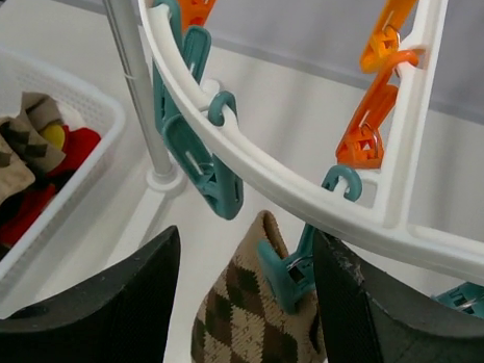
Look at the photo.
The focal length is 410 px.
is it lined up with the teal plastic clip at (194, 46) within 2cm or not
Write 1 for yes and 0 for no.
0
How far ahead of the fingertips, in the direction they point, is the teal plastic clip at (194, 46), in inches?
3.3in
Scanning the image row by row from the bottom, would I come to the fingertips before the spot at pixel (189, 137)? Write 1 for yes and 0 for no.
1
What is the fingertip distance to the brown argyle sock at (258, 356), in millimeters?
68mm
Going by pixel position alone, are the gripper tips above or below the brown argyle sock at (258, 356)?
above
